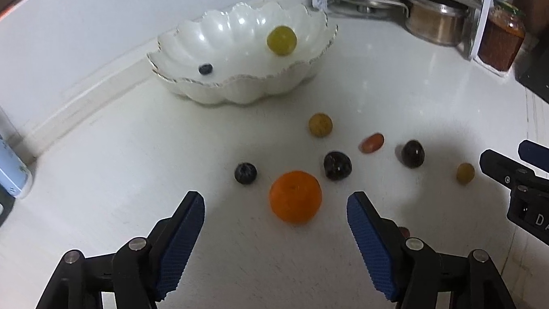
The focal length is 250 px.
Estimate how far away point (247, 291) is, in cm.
16.6
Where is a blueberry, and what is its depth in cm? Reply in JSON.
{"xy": [245, 173], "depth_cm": 23.6}
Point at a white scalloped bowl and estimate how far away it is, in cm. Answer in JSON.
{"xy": [229, 40], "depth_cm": 44.5}
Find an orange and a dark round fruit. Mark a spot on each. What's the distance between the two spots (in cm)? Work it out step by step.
Orange: at (294, 194), depth ~ 19.2 cm
Dark round fruit: at (337, 165), depth ~ 22.4 cm
Offset in the image plane ~ 4.6 cm
Depth offset = 22.4 - 19.2 = 3.2 cm
Total distance = sqrt(offset in the image plane**2 + depth offset**2) = sqrt(4.6**2 + 3.2**2) = 5.6 cm
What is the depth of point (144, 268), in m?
0.062
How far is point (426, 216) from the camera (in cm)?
19.4
